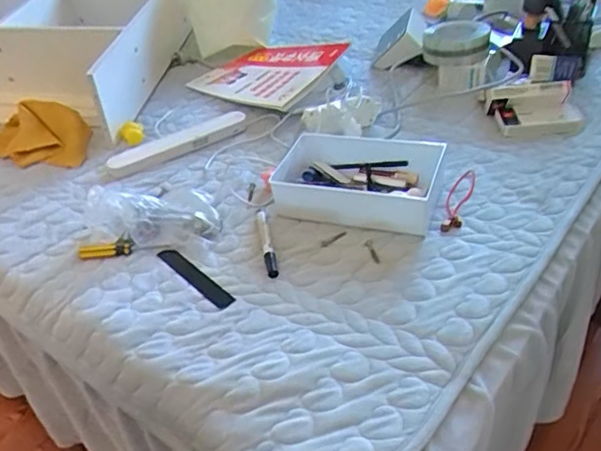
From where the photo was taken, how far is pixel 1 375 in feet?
3.284

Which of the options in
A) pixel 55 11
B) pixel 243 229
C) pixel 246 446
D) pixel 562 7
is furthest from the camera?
pixel 55 11

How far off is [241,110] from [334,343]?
21.77 inches

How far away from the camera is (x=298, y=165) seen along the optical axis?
34.17 inches

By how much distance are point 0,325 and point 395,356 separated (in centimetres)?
54.3

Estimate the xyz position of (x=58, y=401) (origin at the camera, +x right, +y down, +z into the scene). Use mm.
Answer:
(-360, 262, 853)

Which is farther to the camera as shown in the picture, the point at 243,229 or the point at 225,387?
the point at 243,229

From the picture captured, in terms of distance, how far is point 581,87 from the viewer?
1.038 meters

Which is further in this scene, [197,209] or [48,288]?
[197,209]

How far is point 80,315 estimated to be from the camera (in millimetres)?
691

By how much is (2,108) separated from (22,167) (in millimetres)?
257

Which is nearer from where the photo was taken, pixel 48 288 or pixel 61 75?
pixel 48 288

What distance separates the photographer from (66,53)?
1117mm

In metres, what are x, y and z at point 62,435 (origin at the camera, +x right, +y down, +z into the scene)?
(-0.394, 0.347, 0.949)

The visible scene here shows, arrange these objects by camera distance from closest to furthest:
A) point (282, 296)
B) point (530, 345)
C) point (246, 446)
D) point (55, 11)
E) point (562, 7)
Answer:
1. point (246, 446)
2. point (530, 345)
3. point (282, 296)
4. point (562, 7)
5. point (55, 11)

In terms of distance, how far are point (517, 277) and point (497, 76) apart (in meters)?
0.573

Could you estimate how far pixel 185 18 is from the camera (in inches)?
50.19

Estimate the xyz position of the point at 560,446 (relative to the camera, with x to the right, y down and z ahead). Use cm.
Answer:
(44.3, 37.5, 97.8)

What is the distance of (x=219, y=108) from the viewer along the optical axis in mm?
1091

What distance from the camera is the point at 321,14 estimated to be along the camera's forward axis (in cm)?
141.2

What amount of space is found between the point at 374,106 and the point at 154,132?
39.3cm

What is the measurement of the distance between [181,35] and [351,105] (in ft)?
1.774

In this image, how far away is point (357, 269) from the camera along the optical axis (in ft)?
2.348
